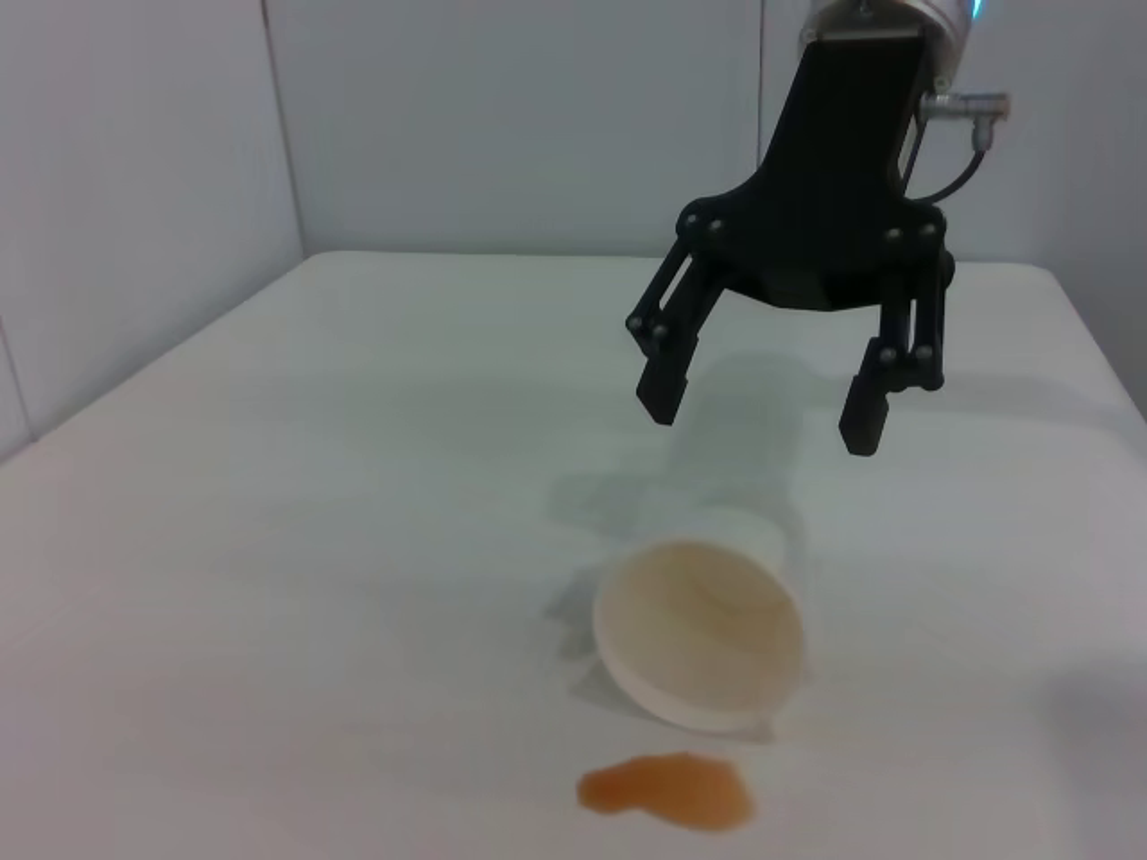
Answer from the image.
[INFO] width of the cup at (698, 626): 76 mm
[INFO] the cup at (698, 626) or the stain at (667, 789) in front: The stain
